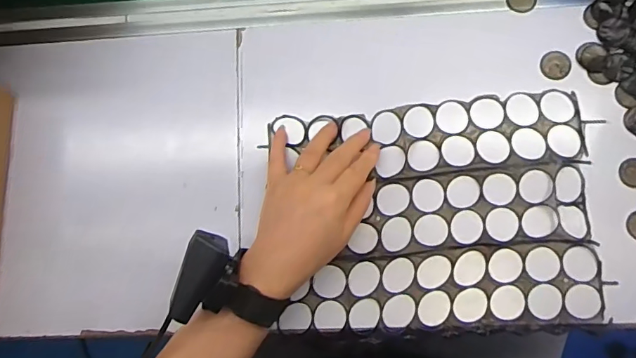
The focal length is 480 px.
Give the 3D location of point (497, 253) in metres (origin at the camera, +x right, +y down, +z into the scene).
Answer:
(0.164, 0.068, 0.436)

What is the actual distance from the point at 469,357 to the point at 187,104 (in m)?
0.407

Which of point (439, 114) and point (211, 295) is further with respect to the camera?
point (439, 114)

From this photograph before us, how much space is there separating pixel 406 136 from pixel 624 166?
0.199 metres

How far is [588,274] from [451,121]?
0.183 meters

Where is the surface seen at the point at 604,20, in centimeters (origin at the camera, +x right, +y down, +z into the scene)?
(27.1, -15.0, 45.2)

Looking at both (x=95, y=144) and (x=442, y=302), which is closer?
(x=442, y=302)

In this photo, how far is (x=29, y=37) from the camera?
470 millimetres

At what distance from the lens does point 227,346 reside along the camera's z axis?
40.0 centimetres

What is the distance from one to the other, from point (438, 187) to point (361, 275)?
0.359 ft

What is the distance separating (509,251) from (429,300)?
86 mm

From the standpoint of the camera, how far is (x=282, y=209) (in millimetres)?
414

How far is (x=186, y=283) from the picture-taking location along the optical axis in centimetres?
37.7

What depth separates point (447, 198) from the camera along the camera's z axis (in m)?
0.447

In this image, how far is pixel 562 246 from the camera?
43.0 cm

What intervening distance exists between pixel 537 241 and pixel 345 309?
18.5 cm

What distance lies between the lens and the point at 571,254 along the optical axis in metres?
0.429

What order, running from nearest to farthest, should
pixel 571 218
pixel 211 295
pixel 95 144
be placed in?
pixel 211 295
pixel 571 218
pixel 95 144

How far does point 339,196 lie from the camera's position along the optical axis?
15.88 inches

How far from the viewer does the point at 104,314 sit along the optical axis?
45.3 cm

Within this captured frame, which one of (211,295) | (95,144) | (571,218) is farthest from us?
(95,144)

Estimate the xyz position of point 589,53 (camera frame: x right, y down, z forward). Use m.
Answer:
(0.256, -0.118, 0.450)
